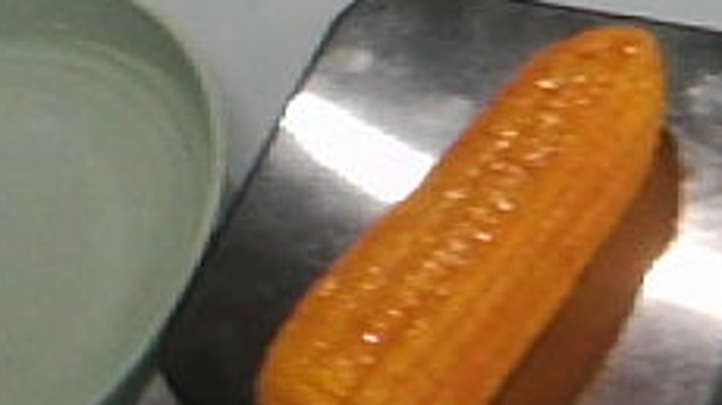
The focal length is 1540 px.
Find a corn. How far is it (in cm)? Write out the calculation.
Position in the image: (403, 343)
Endpoints: (392, 207), (552, 319)
Size in the image = sqrt((552 - 392)^2 + (319 - 207)^2) = 195 px
True size ≈ 4.4 cm
Depth = focal length * true size / size in the image = 1540 * 4.4 / 195 = 34.7 cm
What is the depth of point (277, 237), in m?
0.39
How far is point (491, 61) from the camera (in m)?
0.41
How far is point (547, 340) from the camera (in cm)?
35.9
